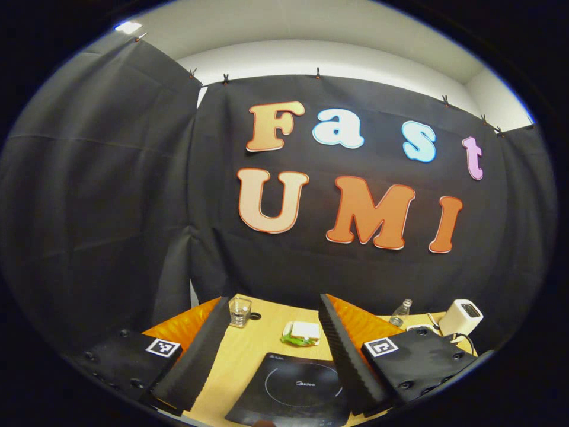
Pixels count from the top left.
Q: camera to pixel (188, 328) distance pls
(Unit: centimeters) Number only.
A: 8.4
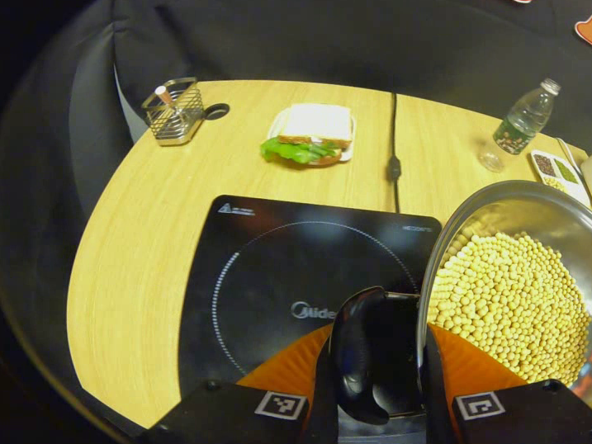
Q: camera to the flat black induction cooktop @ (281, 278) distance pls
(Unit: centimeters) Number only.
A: 25.3
